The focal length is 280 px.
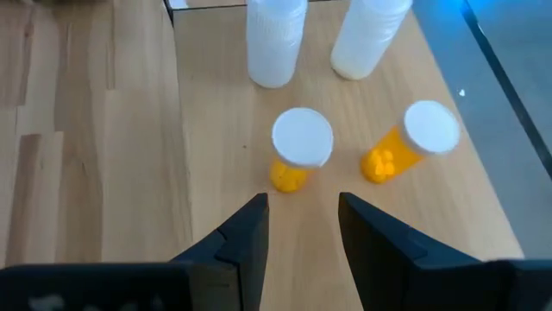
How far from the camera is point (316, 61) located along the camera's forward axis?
204 millimetres

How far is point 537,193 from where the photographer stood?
4.337 ft

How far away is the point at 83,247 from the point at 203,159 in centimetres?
20.5

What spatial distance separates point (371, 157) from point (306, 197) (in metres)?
0.046

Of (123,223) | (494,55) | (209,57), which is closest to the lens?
(209,57)

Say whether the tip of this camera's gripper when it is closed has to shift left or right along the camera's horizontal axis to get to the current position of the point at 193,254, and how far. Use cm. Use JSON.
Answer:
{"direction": "left", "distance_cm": 3.0}

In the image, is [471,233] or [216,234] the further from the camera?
[471,233]

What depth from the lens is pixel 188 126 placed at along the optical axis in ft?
0.590

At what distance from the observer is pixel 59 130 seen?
0.320 meters

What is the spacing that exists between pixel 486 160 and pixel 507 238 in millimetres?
1460

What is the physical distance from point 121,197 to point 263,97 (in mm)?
212

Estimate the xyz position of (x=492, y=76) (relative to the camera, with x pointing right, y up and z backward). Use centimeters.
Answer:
(117.1, 43.9, -153.4)

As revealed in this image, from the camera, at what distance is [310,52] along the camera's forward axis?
0.680 ft

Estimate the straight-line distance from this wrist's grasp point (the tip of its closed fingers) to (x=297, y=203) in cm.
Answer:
5.6

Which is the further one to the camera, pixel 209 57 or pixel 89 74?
pixel 89 74

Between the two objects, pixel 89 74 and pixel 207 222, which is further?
pixel 89 74

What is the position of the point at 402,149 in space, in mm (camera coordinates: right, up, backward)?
(60, 3, -138)

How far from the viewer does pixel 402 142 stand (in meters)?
0.134

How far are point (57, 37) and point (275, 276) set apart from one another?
16.57 inches

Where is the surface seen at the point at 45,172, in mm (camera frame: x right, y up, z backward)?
(-258, -18, -302)

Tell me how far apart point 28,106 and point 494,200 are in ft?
1.536

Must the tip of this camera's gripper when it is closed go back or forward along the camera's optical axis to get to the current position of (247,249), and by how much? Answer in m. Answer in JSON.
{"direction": "back", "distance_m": 0.045}

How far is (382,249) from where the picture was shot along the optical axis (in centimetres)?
7.1

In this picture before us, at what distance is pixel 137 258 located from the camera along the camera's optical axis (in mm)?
279

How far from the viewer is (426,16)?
1.639 m

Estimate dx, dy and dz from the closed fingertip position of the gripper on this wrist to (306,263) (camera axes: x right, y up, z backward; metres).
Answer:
(0.003, -0.041, -0.044)

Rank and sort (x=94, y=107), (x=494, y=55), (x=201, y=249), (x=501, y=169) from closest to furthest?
(x=201, y=249) < (x=94, y=107) < (x=501, y=169) < (x=494, y=55)
